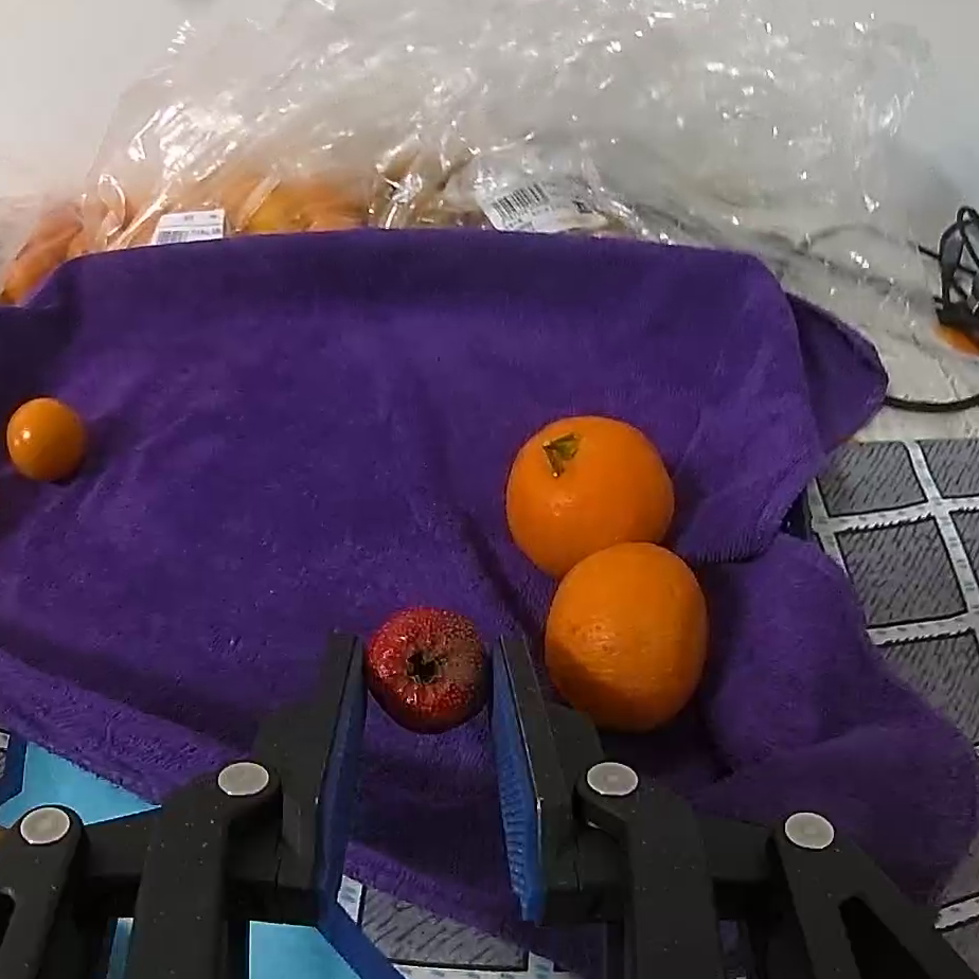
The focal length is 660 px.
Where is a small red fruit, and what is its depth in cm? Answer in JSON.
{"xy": [423, 655], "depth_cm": 10.9}
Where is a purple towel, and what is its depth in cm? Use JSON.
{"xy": [310, 415], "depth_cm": 22.5}
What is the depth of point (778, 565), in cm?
13.0
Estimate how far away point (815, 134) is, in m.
0.24
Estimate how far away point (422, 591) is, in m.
0.17
